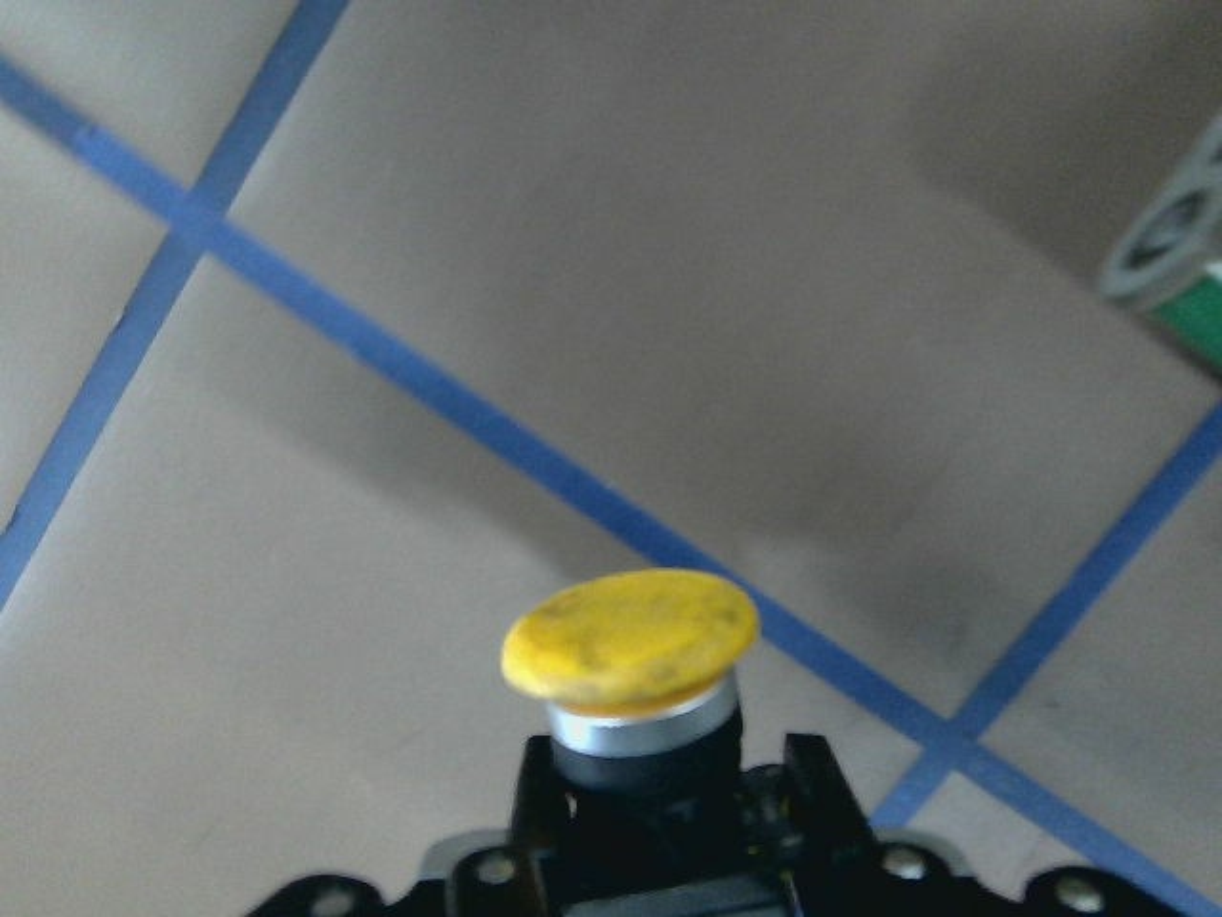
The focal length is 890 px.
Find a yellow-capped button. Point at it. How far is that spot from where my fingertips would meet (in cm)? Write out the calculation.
Where the fingertips would meet: at (684, 779), depth ≈ 16.0 cm
Yellow-capped button: at (625, 644), depth ≈ 14.4 cm
Forward = object depth − fingertip depth = 14.4 − 16.0 = -1.6 cm
Right of the fingertips ≈ -1.1 cm
Down from the fingertips ≈ -2.8 cm
Straight-line distance = √(forward² + right² + down²) = √((-1.6)² + (-1.1)² + (-2.8)²) = 3.4 cm
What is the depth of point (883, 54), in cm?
20.0
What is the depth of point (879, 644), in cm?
22.6
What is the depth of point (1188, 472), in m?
0.215
